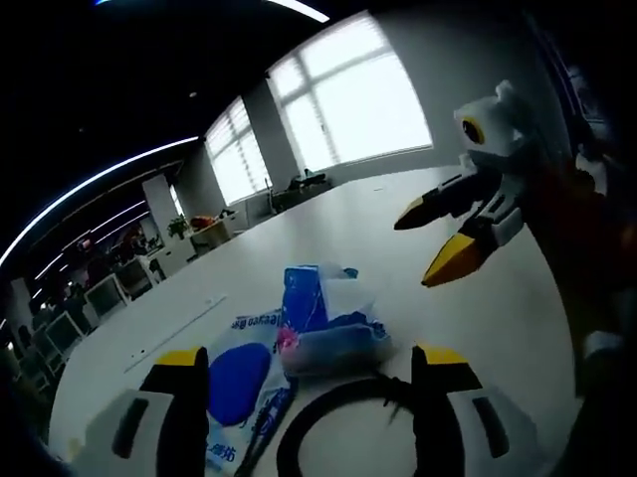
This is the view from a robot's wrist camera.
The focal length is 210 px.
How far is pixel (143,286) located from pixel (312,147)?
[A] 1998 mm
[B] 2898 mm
[B] 2898 mm
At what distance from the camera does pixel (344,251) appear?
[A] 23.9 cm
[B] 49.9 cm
[B] 49.9 cm
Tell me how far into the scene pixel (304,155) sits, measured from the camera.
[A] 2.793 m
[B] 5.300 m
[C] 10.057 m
[A] 2.793 m
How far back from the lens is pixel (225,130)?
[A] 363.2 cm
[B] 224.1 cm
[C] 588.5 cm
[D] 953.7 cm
[A] 363.2 cm
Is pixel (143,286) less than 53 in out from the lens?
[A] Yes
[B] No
[B] No
